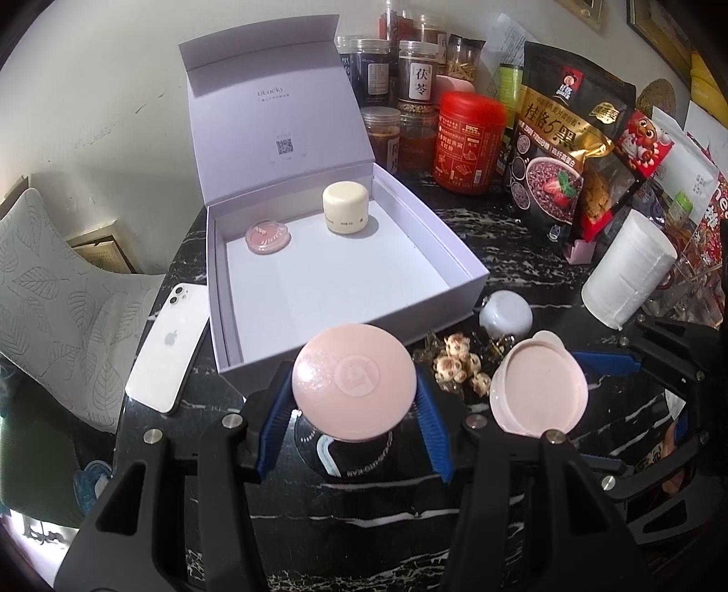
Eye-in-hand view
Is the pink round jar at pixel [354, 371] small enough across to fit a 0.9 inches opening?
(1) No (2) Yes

1

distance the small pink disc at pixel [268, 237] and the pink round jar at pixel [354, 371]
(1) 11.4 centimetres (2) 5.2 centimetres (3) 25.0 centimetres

3

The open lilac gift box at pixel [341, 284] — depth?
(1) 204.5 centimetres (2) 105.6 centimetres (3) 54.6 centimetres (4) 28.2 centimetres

4

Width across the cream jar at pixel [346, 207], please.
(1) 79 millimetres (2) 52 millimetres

2

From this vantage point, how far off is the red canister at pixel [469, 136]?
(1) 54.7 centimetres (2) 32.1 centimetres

2

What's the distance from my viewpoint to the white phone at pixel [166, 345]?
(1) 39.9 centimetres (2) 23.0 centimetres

2

